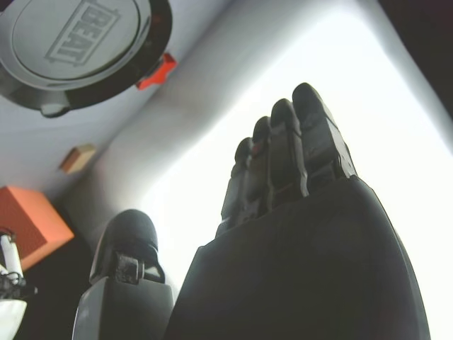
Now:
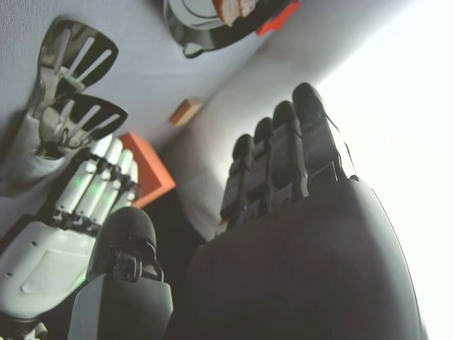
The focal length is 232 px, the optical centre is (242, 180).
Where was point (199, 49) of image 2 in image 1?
[62, 108]
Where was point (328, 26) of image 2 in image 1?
[208, 81]
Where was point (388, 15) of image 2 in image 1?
[255, 73]
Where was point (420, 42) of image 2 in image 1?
[283, 96]
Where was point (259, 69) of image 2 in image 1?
[154, 115]
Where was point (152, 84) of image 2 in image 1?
[20, 139]
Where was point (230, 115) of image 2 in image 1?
[132, 159]
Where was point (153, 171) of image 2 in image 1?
[36, 226]
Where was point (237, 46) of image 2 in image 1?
[121, 98]
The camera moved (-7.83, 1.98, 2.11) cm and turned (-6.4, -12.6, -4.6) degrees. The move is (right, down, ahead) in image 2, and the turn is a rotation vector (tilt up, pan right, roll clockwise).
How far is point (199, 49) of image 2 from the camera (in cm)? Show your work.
Same point in image 1: (62, 108)
Lens distortion: small
Without the rotation = (62, 108) rotated by (6.4, 12.6, 4.6) degrees = (134, 79)
Parallax in x = 134 - 199 = -65 px
Pixels from centre = 134 - 242 = -108 px
Depth = (focal length * move right - pixels from centre * move ahead) / parallax = (232 * (-7.83) - (-108) * 2.11) / (-65) = (-1816.56 - (-227.88)) / (-65) = -1588.68 / (-65) = 24.4 cm
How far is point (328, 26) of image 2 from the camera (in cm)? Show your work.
Same point in image 1: (208, 81)
Lens distortion: small
Without the rotation = (208, 81) rotated by (6.4, 12.6, 4.6) degrees = (268, 49)
Parallax in x = 268 - 328 = -60 px
Pixels from centre = 268 - 242 = 26 px
Depth = (focal length * move right - pixels from centre * move ahead) / parallax = (232 * (-7.83) - 26 * 2.11) / (-60) = (-1816.56 - 54.86) / (-60) = -1871.42 / (-60) = 31.2 cm
